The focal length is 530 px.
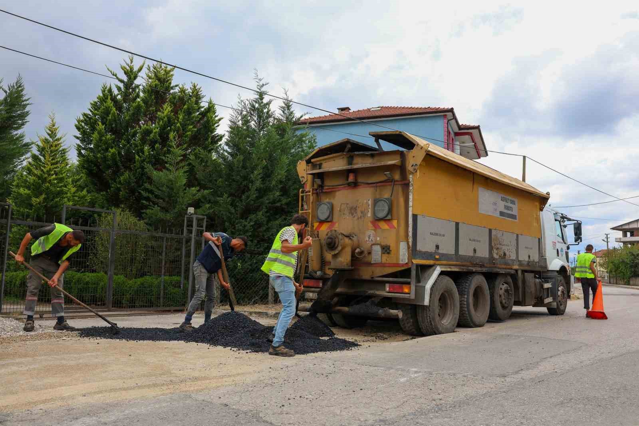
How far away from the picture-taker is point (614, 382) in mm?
4992

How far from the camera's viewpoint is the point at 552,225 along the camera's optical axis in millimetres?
13406

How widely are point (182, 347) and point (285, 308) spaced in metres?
1.43

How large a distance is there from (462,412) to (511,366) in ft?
6.92

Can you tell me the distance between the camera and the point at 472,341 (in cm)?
767

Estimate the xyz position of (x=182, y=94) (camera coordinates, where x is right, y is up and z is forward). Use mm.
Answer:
(-4041, 3498, 15523)

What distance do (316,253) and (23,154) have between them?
11.0m

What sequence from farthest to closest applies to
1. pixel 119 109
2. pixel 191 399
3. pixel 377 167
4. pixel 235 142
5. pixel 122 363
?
1. pixel 119 109
2. pixel 235 142
3. pixel 377 167
4. pixel 122 363
5. pixel 191 399

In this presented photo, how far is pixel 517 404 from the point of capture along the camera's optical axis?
4137 mm

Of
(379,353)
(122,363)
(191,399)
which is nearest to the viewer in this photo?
(191,399)

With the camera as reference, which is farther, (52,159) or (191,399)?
(52,159)

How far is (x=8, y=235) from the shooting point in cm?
840

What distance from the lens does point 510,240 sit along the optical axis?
439 inches

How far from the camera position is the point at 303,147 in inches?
563

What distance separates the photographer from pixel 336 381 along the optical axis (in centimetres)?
482

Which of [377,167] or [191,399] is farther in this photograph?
[377,167]

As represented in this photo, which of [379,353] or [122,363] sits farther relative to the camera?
[379,353]

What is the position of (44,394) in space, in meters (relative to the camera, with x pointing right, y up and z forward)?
(-2.19, -1.44, 4.18)

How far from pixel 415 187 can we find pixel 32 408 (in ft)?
19.2

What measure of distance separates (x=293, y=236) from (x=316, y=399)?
2473 mm

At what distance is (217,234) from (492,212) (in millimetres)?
5612

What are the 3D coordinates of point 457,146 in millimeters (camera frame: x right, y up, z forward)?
(7590, 3658, 28906)

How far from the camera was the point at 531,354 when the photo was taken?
21.5 feet
